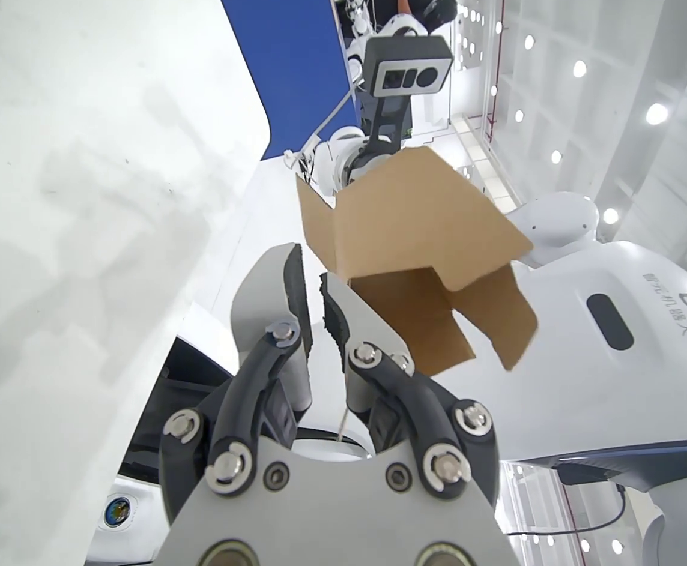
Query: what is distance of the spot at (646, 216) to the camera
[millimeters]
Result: about 4098 millimeters
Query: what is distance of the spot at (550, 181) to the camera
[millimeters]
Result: about 5834 millimeters
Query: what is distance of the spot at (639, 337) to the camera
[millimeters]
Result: about 279 millimeters
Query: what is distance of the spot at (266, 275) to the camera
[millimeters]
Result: about 110 millimeters
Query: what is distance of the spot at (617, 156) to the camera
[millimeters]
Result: about 4327 millimeters
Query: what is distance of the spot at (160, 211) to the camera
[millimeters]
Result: about 290 millimeters
